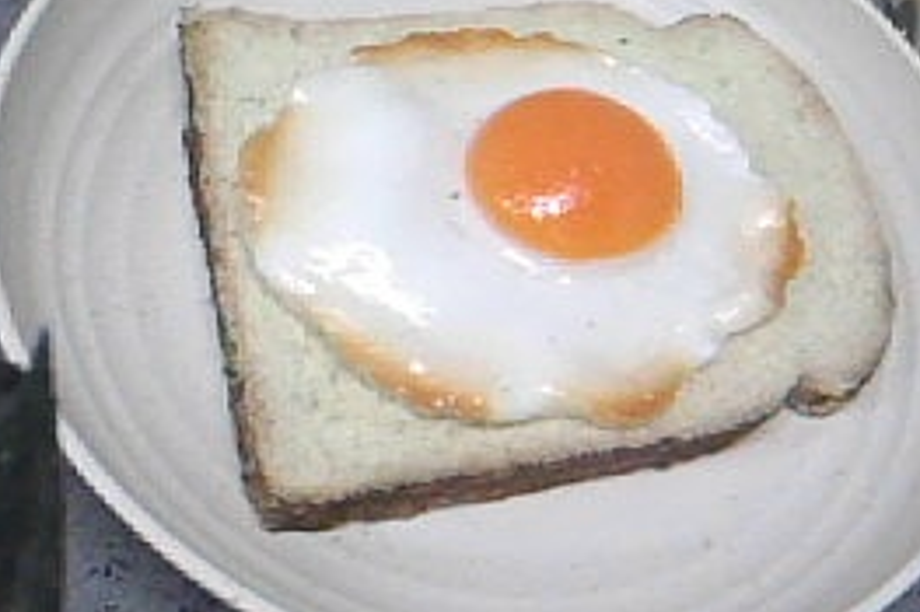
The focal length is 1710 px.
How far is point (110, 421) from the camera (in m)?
0.291
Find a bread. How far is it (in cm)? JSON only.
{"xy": [337, 452], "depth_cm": 29.0}
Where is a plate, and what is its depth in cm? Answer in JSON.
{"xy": [655, 585], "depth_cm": 30.3}
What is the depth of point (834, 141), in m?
0.360
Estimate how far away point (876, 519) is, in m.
0.313
